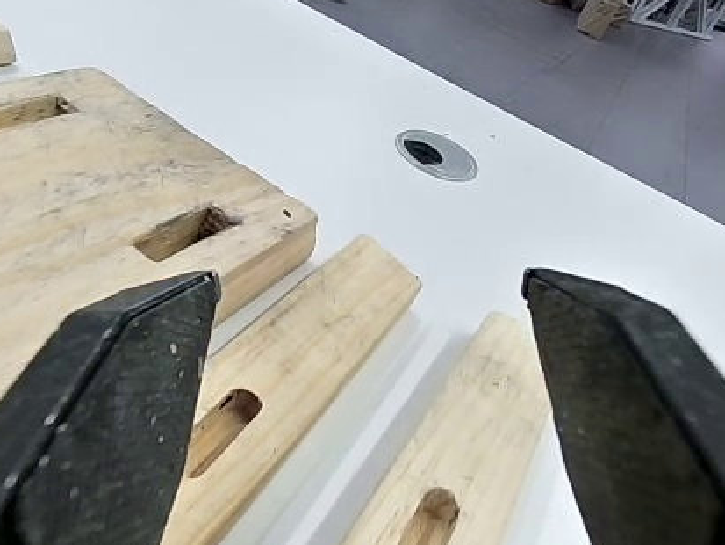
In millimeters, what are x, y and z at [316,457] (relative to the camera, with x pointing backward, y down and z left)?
(-172, 59, 14)

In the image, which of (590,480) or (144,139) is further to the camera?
(144,139)

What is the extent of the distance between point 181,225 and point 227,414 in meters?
0.074

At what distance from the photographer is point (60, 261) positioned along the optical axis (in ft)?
0.539

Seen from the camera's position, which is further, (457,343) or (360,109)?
(360,109)

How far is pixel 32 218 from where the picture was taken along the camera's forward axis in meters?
0.173

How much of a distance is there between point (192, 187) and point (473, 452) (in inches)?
5.55

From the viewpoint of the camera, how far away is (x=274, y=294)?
0.705 feet

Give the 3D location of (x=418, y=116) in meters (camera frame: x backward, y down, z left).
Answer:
(-0.382, -0.113, -0.041)

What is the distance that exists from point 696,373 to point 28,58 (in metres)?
0.334

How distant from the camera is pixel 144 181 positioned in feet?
0.663

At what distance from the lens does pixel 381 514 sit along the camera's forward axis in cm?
14.6

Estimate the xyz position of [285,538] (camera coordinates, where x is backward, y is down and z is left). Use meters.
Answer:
(-0.152, 0.074, 0.021)

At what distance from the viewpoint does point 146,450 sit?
0.077 metres

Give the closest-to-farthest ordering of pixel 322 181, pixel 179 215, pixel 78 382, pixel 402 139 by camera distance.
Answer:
pixel 78 382, pixel 179 215, pixel 322 181, pixel 402 139

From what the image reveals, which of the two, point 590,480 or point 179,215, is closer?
point 590,480

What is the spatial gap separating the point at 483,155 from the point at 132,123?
0.231 m

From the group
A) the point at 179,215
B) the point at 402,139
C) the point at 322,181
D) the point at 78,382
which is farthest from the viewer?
the point at 402,139

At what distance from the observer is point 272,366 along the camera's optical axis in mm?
169

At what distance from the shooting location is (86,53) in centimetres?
30.6

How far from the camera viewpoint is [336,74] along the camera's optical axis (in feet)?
1.282

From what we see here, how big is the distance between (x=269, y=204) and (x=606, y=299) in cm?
16.0
